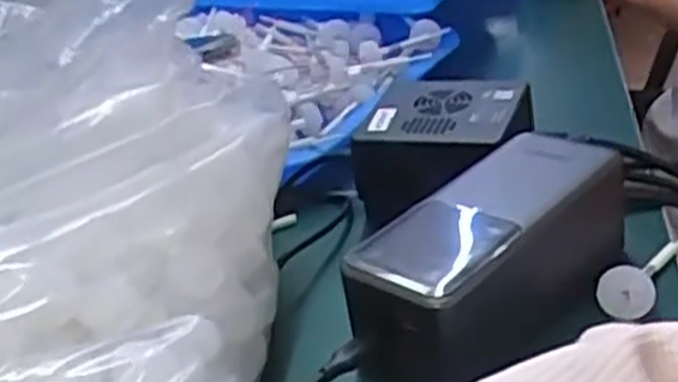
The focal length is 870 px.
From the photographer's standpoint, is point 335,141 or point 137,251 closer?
point 137,251

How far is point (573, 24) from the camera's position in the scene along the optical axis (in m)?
0.748

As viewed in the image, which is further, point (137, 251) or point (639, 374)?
point (137, 251)

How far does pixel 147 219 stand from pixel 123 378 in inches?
2.61

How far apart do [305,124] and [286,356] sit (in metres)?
0.177

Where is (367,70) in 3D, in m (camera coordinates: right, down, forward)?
(0.019, -0.079, 0.568)

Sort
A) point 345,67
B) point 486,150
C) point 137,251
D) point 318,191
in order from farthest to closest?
point 345,67 > point 318,191 > point 486,150 > point 137,251

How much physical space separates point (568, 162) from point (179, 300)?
0.172m

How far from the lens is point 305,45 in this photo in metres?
0.589

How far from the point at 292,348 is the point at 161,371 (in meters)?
0.127

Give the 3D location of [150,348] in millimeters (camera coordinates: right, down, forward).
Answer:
(-61, 51, 281)

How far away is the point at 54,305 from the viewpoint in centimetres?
27.8

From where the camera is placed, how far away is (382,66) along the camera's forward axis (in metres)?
0.567

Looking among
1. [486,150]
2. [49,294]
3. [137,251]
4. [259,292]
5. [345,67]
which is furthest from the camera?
[345,67]

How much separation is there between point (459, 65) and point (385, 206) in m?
0.227

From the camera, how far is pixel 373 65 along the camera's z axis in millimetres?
568

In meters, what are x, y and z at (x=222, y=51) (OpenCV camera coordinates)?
(-0.065, -0.078, 0.486)

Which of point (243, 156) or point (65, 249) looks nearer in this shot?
point (65, 249)

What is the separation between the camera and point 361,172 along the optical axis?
1.443 ft

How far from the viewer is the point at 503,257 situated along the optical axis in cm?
32.2

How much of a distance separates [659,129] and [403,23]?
1.535ft

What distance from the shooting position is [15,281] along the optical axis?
0.276 meters

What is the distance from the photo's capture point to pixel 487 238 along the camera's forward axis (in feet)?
1.084
